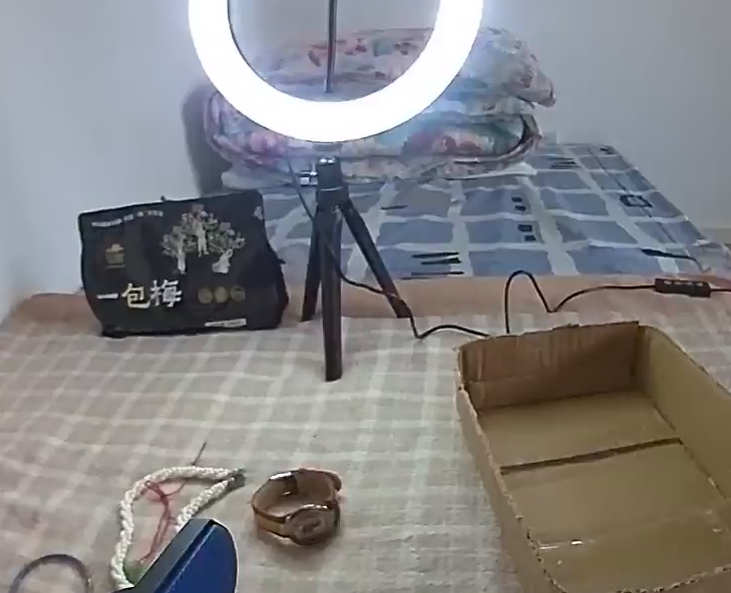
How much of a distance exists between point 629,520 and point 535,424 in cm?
12.0

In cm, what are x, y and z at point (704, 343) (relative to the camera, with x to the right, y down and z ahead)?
(33.5, 4.4, 54.7)

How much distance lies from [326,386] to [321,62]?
2.885 feet

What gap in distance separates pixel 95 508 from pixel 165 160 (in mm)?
939

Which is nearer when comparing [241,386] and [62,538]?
[62,538]

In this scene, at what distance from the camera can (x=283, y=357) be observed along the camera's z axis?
0.615 metres

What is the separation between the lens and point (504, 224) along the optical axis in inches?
39.23

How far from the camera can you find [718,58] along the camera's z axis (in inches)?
58.69

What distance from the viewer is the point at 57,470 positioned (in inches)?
18.42

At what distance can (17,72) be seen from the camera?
0.748 metres

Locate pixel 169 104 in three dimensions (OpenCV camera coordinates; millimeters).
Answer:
(-429, -406, 1234)

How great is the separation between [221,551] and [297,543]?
0.980ft

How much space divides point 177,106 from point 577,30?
108.2cm

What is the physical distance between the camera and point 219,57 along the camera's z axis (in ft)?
1.732

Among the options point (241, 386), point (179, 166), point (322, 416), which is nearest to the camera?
point (322, 416)

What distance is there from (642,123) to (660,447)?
4.868 ft

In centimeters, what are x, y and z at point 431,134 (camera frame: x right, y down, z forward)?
(13.2, -34.5, 128.1)

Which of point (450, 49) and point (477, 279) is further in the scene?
point (477, 279)

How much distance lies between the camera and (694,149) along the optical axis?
162.2cm

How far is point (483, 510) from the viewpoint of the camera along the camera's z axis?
0.385 metres

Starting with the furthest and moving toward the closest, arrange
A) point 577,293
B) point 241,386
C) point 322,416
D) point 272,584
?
1. point 577,293
2. point 241,386
3. point 322,416
4. point 272,584

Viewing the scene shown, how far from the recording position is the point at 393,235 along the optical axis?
98.2 cm

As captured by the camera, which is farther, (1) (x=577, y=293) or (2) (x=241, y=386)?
(1) (x=577, y=293)
